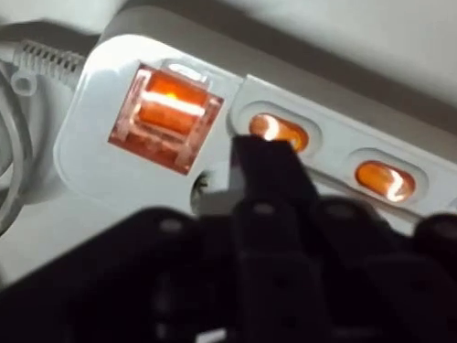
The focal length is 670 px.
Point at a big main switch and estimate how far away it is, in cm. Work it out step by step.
Position in the image: (165, 119)
Edges: (124, 99), (207, 135)
Apparent span = sqrt((207 - 124)**2 + (135 - 99)**2) = 90 px
Actual span ~ 3.2 cm
Distance from the camera = focal length * actual span / apparent span = 670 * 3.2 / 90 = 23.8 cm
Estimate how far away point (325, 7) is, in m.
0.255
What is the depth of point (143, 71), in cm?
23.4
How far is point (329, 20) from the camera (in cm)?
25.7
